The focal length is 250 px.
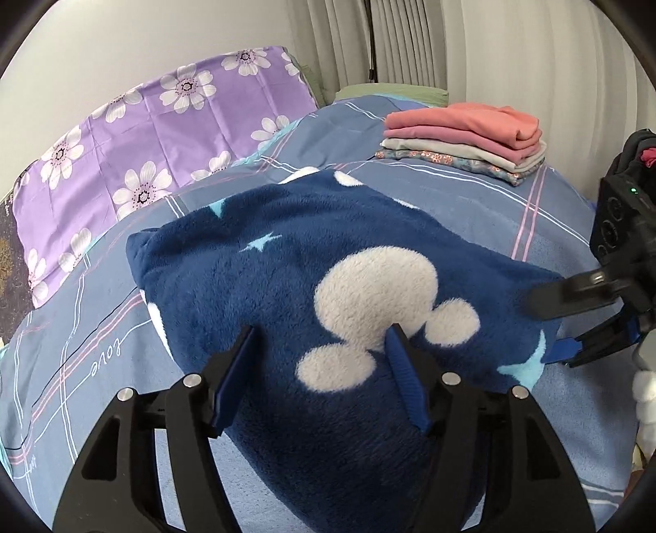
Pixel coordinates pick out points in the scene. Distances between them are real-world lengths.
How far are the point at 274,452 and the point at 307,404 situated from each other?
0.028m

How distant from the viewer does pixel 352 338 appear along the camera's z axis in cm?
11.1

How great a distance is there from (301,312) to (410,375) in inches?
2.33

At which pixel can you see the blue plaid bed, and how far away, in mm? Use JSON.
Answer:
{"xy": [472, 205], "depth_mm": 257}

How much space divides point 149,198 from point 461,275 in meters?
0.909

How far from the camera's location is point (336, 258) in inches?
5.26

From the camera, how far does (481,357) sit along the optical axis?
0.097 metres

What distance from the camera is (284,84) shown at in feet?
2.995

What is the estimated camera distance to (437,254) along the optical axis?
0.132 metres

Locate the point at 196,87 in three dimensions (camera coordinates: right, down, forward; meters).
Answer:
(-0.515, -0.719, 0.721)

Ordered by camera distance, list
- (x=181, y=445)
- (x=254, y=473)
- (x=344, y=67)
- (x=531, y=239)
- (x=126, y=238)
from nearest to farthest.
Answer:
1. (x=181, y=445)
2. (x=254, y=473)
3. (x=531, y=239)
4. (x=126, y=238)
5. (x=344, y=67)

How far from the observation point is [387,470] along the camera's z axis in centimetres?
7.3

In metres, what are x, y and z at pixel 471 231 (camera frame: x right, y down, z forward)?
(0.158, -0.038, 0.236)

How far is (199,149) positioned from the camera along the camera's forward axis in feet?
2.511

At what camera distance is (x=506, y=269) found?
0.125m

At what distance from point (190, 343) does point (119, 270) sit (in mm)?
395

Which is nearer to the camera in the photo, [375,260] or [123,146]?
[375,260]

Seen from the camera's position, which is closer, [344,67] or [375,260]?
[375,260]
